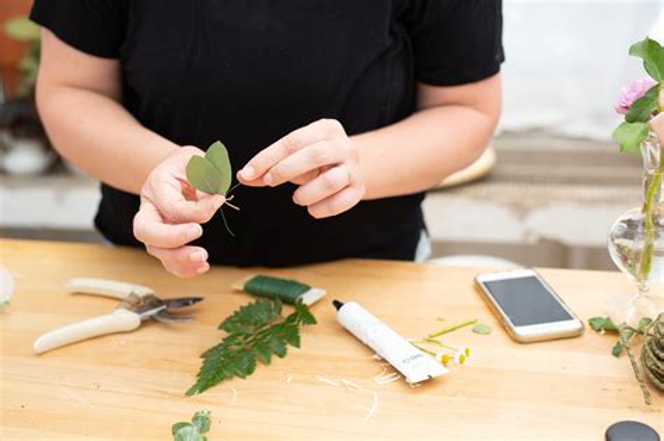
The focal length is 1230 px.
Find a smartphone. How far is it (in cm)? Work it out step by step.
Position in the image: (528, 305)
Opposite edges: (476, 276), (577, 335)
Span in pixels = √((577 - 476)² + (335 - 276)²) = 117 px
Real span ≈ 12.0 cm
Distance = focal length · real span / span in pixels = 1230 · 12.0 / 117 = 126.2 cm
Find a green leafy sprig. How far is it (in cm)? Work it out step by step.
Position in the image: (251, 342)
Opposite edges: (187, 391), (306, 305)
Span in pixels = √((306 - 187)² + (391 - 305)²) = 147 px
Real span ≈ 14.5 cm
Distance = focal length · real span / span in pixels = 1230 · 14.5 / 147 = 121.3 cm
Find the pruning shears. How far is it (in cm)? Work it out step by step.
Position in the image: (119, 317)
Opposite edges: (35, 340), (201, 297)
Span in pixels = √((201 - 35)² + (340 - 297)²) = 171 px
Real span ≈ 17.6 cm
Distance = focal length · real span / span in pixels = 1230 · 17.6 / 171 = 126.6 cm
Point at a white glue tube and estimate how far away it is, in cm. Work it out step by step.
Position in the image: (387, 343)
Opposite edges: (332, 303), (433, 377)
Span in pixels = √((433 - 332)² + (377 - 303)²) = 125 px
Real span ≈ 12.0 cm
Distance = focal length · real span / span in pixels = 1230 · 12.0 / 125 = 118.1 cm
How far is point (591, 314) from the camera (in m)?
1.273
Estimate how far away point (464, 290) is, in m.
1.329
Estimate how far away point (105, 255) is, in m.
1.437
